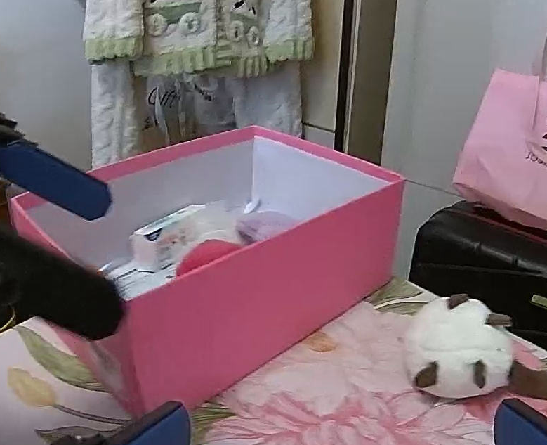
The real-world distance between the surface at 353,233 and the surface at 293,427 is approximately 6 inches.
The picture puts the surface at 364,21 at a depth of 49 inches.
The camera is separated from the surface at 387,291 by 19 inches.
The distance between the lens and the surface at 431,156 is 44 inches.
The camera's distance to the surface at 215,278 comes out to 13 inches.
